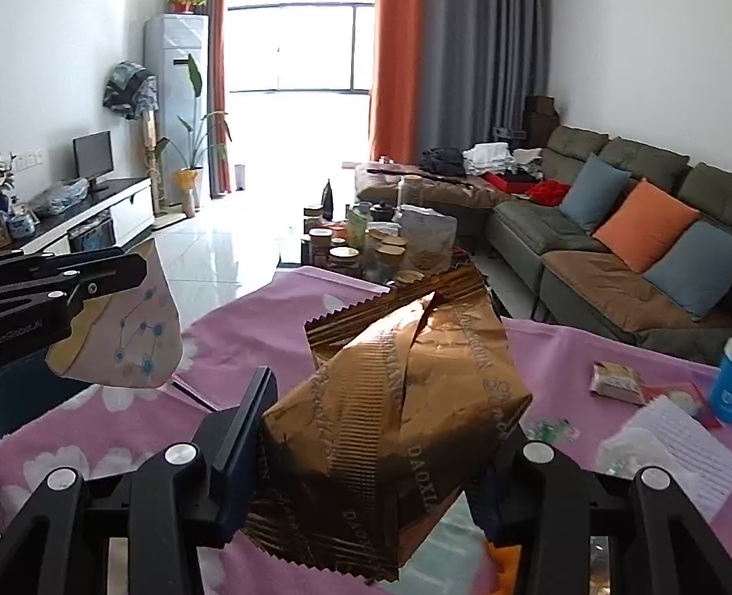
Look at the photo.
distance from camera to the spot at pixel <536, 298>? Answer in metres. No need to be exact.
roughly 1.77 m
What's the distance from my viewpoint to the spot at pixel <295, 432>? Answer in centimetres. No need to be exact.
roughly 9 cm
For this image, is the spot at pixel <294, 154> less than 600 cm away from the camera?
yep
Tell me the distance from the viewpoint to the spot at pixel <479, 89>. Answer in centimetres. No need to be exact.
roughly 326 cm
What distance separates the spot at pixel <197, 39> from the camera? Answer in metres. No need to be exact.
roughly 2.79 m
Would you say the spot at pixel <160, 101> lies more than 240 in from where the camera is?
nope
